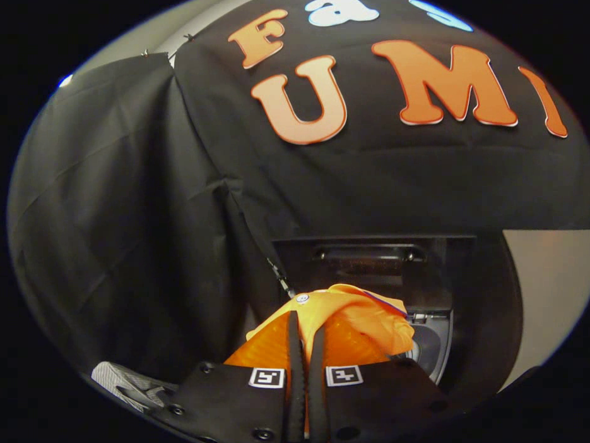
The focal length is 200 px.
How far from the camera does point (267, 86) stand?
0.541 m

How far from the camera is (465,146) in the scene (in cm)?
37.4

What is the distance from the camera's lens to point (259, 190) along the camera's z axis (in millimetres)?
849

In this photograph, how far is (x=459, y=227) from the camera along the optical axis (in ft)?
1.682

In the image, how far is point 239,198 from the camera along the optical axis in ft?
2.864

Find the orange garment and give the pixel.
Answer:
(363,322)

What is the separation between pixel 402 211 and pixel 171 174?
85.0cm

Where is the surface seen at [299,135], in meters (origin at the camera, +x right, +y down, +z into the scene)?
(0.011, -0.331, 0.628)

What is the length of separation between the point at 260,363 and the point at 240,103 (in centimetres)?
85.5

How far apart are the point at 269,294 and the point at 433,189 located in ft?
2.909

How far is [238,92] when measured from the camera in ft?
1.999

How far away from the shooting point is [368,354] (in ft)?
0.244

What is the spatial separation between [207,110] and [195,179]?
0.353 metres

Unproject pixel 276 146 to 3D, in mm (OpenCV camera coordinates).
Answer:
(-74, -320, 715)

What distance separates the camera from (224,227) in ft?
2.754

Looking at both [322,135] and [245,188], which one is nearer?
[322,135]

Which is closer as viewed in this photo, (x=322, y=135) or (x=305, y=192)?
(x=322, y=135)
